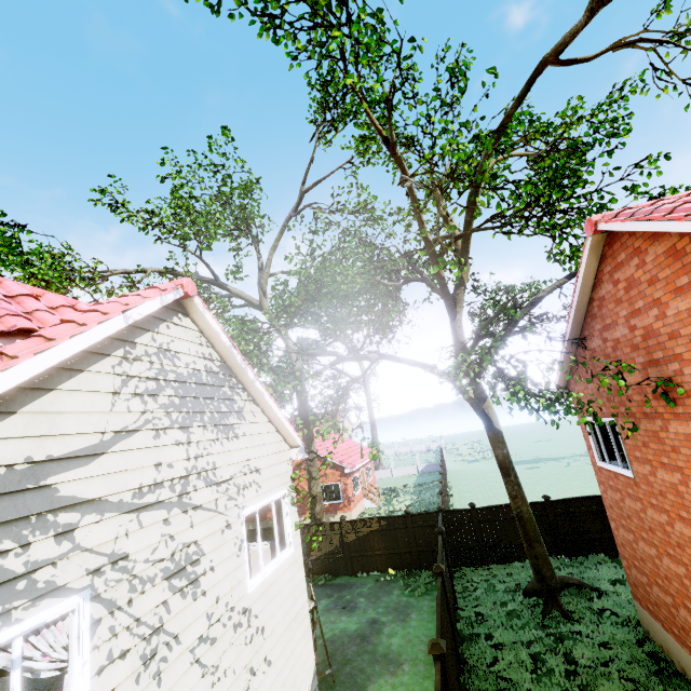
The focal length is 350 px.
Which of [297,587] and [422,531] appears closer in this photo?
[297,587]

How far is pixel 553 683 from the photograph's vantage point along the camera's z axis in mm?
8297

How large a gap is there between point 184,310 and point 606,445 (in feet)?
39.9

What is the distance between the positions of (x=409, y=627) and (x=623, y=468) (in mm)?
8360

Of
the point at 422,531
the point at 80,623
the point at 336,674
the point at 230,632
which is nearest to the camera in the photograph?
the point at 80,623

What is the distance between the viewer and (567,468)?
31156mm

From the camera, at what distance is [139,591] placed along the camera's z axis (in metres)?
4.29

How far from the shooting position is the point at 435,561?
15359mm

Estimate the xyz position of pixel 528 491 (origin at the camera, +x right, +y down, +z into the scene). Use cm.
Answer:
(1348, 1078, 2545)

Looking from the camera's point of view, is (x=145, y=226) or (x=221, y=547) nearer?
(x=221, y=547)

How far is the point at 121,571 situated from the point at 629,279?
9484mm

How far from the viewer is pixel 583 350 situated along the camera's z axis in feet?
30.8

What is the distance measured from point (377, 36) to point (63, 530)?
836cm

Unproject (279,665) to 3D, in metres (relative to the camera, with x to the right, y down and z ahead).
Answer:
(-1.29, 6.22, 6.71)

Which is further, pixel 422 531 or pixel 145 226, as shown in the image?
pixel 145 226

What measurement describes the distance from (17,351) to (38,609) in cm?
247

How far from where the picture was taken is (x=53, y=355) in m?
3.63

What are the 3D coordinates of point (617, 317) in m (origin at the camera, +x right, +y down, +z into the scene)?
(5.86, -0.59, 7.45)

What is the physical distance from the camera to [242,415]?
731cm

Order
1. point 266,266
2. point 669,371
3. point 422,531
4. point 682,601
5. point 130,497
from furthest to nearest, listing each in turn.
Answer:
point 266,266, point 422,531, point 682,601, point 669,371, point 130,497

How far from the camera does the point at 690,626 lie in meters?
7.24

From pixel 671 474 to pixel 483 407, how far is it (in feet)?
19.3

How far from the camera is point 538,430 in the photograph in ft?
234
